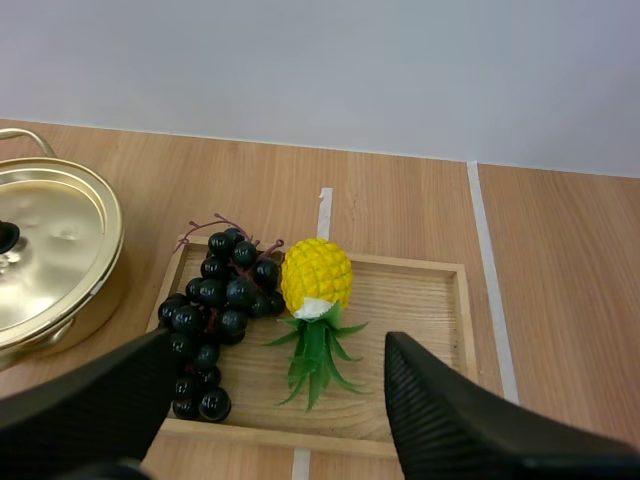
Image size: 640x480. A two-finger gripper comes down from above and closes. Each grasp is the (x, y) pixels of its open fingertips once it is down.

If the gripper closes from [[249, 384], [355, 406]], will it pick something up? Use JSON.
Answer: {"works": false, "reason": "off_balance"}

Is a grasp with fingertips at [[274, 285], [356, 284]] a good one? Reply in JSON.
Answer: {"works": true}

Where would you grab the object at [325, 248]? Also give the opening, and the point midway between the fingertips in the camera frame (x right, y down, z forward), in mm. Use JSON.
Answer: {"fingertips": [[269, 291], [373, 323]], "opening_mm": 84, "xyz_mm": [-1, 49, 299]}

